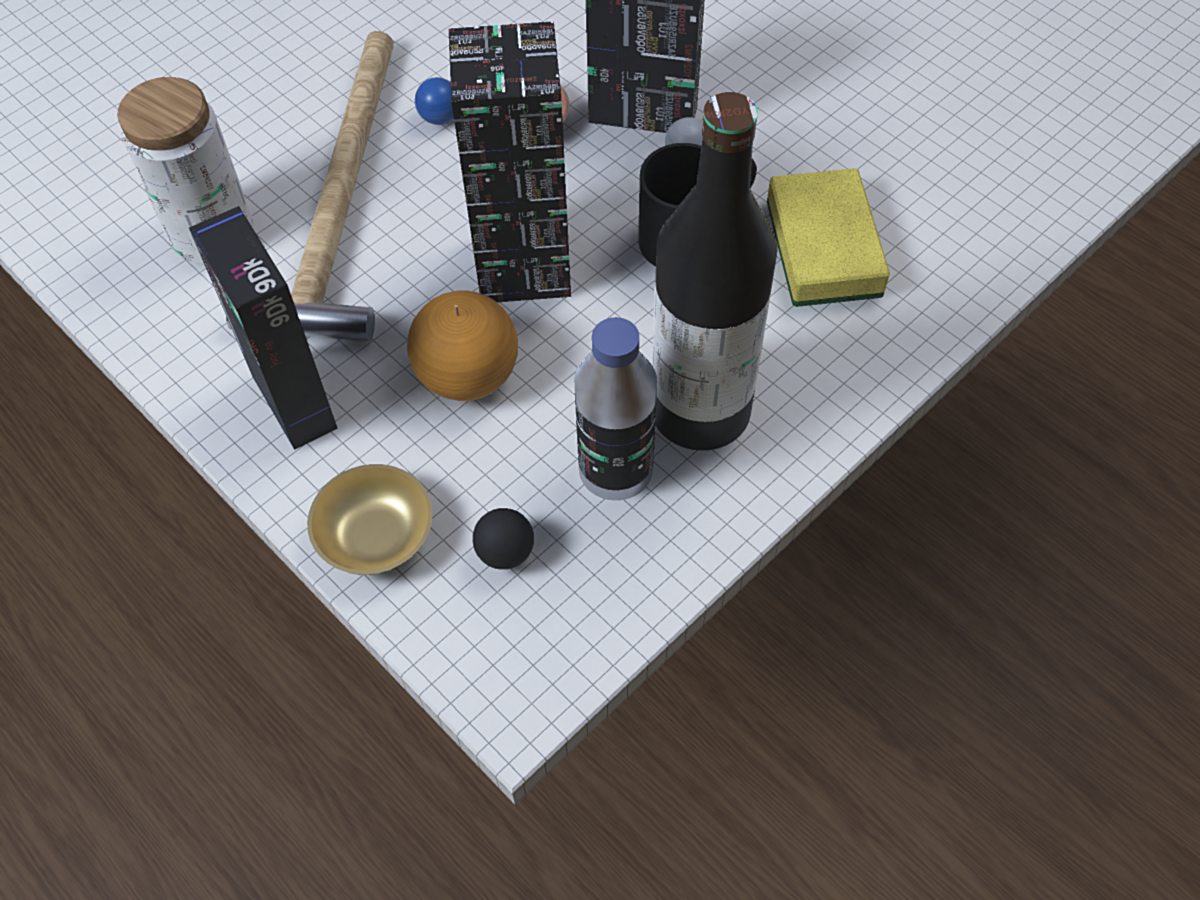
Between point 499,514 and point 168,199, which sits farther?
point 168,199

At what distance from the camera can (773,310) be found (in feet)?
3.35

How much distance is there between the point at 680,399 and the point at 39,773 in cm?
108.6

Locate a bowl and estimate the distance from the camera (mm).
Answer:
[369,519], 923 mm

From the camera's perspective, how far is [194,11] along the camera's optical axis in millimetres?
1208

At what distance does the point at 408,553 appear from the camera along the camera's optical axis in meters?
0.90

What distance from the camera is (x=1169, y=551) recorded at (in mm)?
1712

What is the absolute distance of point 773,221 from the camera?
1.06m

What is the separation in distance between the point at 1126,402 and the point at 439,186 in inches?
45.80

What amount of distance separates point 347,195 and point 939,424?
1.03 meters

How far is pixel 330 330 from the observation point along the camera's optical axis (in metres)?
0.99

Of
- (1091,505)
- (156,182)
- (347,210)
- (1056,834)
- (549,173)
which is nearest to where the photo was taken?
(549,173)

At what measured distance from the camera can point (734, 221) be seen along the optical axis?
76.7cm

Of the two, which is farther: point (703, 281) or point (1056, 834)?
point (1056, 834)

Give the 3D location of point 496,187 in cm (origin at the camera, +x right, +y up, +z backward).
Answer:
(-7.3, 18.6, -91.4)

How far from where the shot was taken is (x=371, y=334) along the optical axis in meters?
1.01

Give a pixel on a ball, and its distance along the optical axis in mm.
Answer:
[503, 538], 873 mm

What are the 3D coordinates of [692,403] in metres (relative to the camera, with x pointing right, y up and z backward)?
(0.065, 0.032, -0.902)

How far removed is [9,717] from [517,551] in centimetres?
103.5
